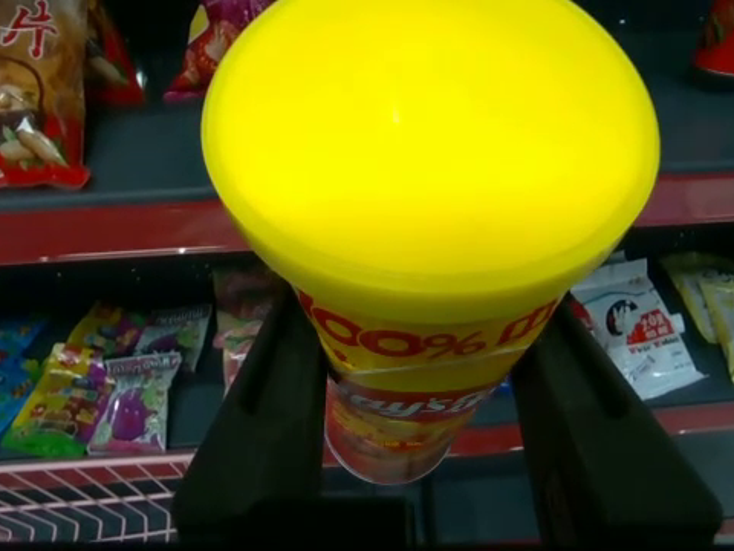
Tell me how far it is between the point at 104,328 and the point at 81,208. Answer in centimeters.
Roughly 50.6 centimetres
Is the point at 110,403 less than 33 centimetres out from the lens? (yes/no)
No
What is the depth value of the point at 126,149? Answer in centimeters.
Roughly 43.4 centimetres
